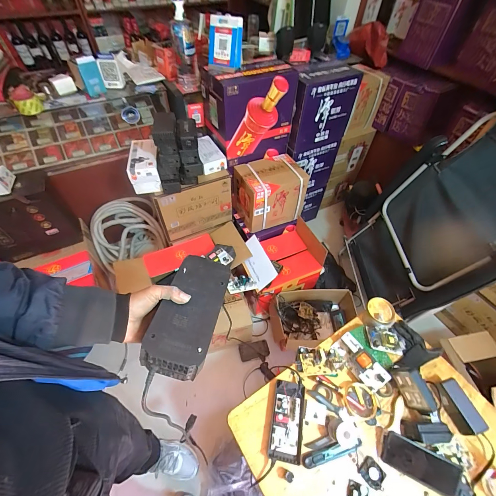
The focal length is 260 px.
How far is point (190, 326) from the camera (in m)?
0.430
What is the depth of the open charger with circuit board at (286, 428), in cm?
69.3
